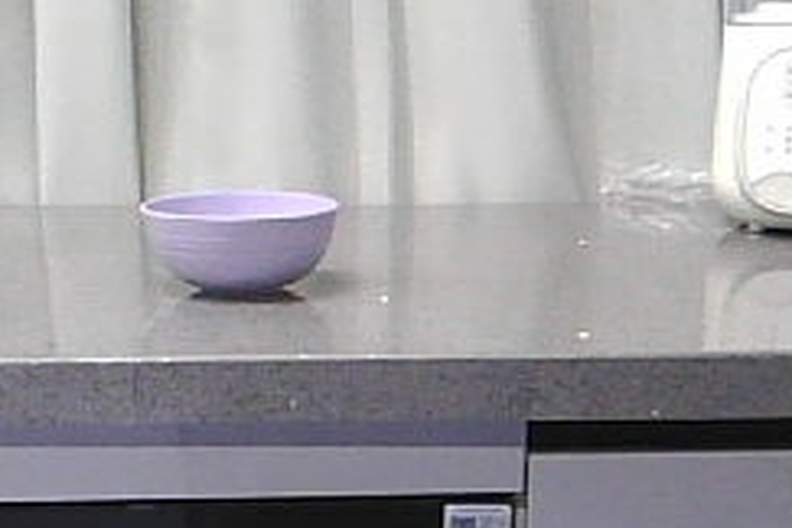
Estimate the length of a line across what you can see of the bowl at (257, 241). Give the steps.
Real size ≈ 11.6 cm
Edges: (151, 241), (327, 241)
Size in the image = 327 − 151 = 176 px
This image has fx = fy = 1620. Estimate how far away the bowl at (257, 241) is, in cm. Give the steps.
Distance from the camera = focal length × real size ÷ size in the image = 1620 × 11.6 ÷ 176 = 106.8 cm
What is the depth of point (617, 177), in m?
1.55
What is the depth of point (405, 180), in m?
1.54
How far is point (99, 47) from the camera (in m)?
1.47
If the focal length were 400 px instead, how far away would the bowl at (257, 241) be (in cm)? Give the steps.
Distance from the camera = focal length × real size ÷ size in the image = 400 × 11.6 ÷ 176 = 26.4 cm
